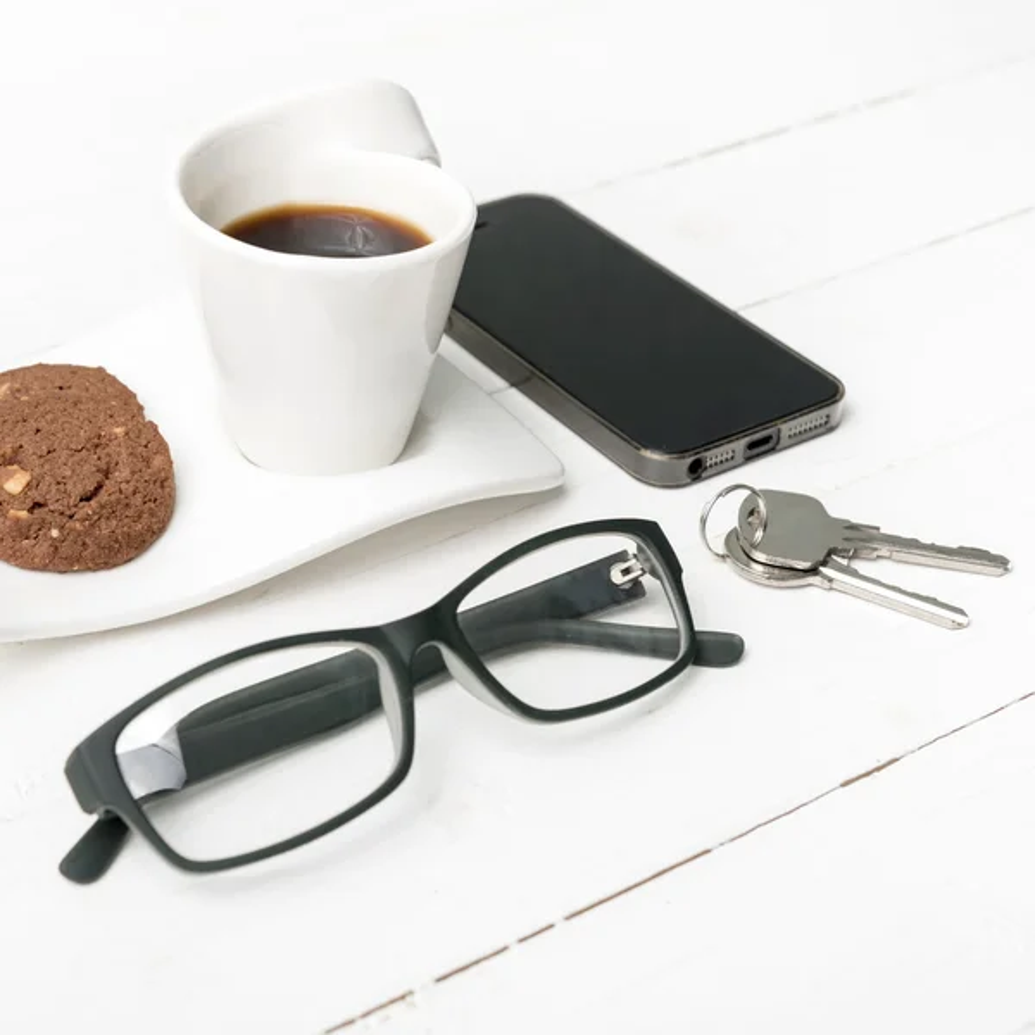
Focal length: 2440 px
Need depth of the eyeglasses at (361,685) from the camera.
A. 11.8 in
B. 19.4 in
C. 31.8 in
B.

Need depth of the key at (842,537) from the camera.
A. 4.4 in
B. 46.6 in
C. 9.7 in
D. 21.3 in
D.

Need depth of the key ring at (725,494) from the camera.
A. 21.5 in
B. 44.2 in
A.

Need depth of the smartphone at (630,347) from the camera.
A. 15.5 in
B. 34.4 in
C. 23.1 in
C.

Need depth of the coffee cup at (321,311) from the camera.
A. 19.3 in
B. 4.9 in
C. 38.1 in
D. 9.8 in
A.

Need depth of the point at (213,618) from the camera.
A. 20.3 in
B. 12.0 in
A.

